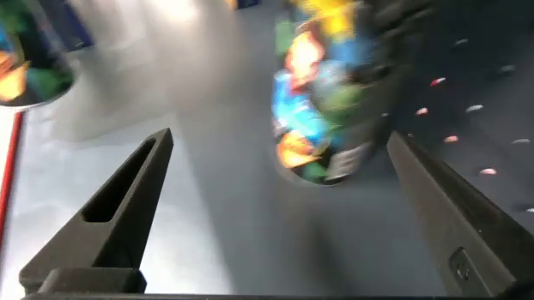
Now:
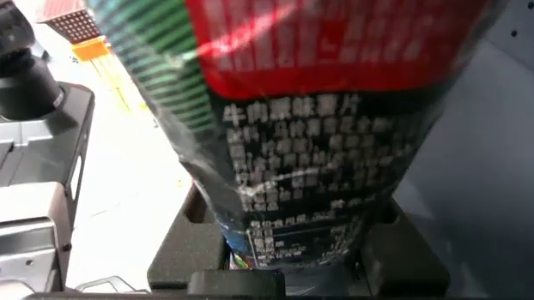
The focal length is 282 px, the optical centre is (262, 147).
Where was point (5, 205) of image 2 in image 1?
out of view
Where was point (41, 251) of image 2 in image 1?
out of view
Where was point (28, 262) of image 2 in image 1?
out of view
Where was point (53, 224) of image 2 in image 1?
out of view
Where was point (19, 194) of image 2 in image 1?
out of view
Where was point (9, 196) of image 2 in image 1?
out of view
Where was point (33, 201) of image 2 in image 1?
out of view
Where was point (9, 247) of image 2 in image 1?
out of view
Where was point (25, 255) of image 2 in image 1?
out of view
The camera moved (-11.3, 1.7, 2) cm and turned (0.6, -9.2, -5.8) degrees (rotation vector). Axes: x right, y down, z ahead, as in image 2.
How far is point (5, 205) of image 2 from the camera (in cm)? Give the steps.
Match in image 1: out of view, so can't triangulate
Depth by eye ≈ 33.4 cm
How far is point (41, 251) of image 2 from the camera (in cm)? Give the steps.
Match in image 1: out of view, so can't triangulate
Depth by eye ≈ 32.5 cm
